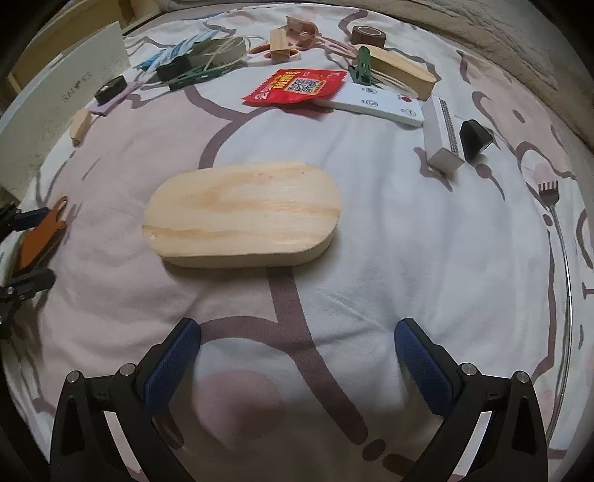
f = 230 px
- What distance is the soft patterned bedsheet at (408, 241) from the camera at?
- ~4.1 inches
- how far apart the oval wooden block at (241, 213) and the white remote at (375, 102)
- ~5.0 inches
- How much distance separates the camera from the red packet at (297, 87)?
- ~5.3 inches
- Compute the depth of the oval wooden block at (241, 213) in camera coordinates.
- ~3.6 inches
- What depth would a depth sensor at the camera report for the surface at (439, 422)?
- ~3.0 inches
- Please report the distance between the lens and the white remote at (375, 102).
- ~5.2 inches
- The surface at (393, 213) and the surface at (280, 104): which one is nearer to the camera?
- the surface at (393, 213)
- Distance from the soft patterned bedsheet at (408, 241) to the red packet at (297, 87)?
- ~5.2 inches
